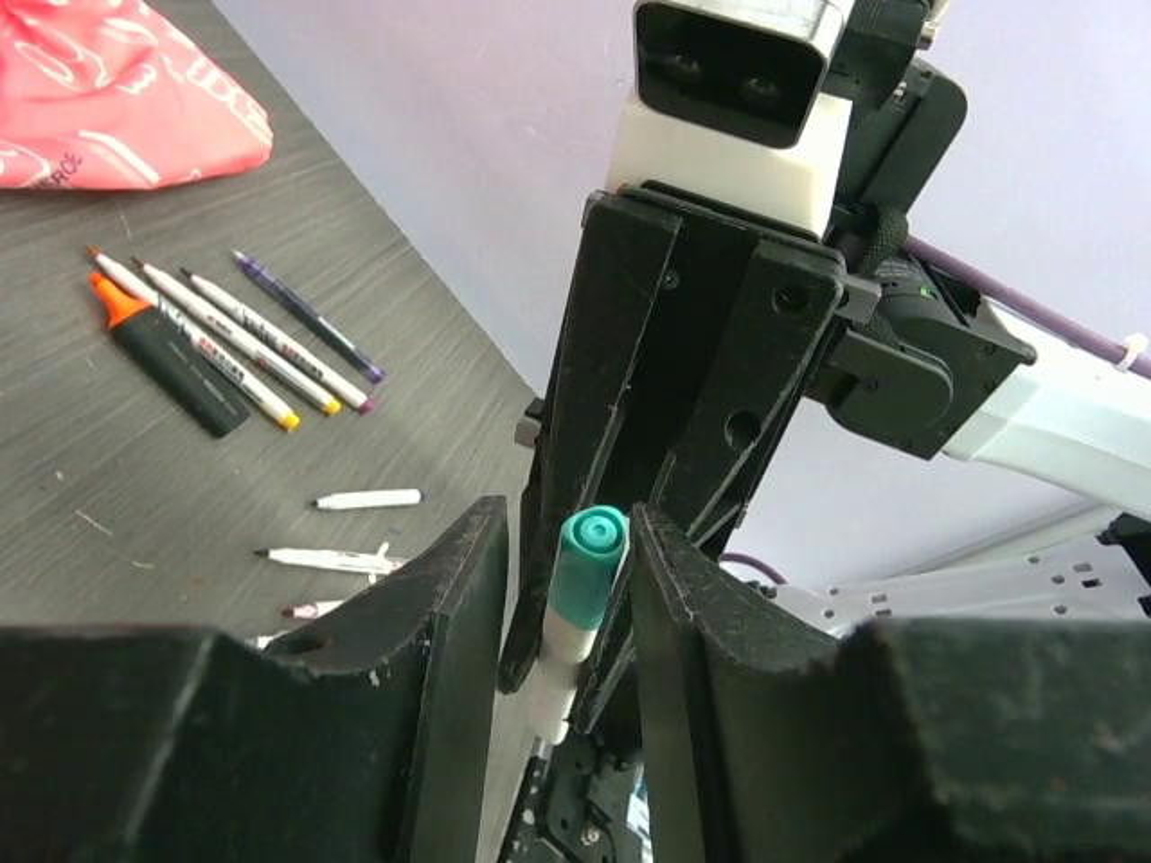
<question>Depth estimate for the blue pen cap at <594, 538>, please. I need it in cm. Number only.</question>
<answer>12.9</answer>
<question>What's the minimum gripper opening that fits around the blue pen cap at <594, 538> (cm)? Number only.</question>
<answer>1.1</answer>
